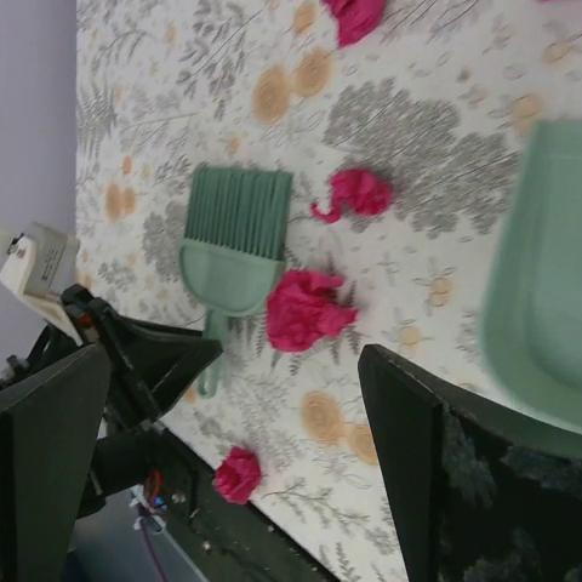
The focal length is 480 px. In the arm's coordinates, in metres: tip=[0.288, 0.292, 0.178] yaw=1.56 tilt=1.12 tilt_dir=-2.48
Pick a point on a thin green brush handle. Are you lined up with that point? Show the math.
Thin green brush handle: at (216, 321)
Where the gripper would land if lowered vertically: (481, 314)
Offset right in the image ≈ -0.226 m
Offset up in the image ≈ -0.027 m
Image right, in the arm's axes = (cos(yaw), sin(yaw)) = (cos(1.56), sin(1.56)) = (0.011, 1.000)
Image up, in the arm's axes = (-sin(yaw), cos(yaw)) = (-1.000, 0.011)
Move = offset right × image right + offset up × image up = -0.226 × (0.011, 1.000) + (-0.027) × (-1.000, 0.011) = (0.025, -0.226) m
Goal = tip + move = (0.288, 0.292) + (0.025, -0.226) = (0.313, 0.066) m
Length of the move = √(0.025² + (-0.226)²) = 0.227 m
Lined up (within 0.02 m)? 0.227 ≥ 0.02, so no
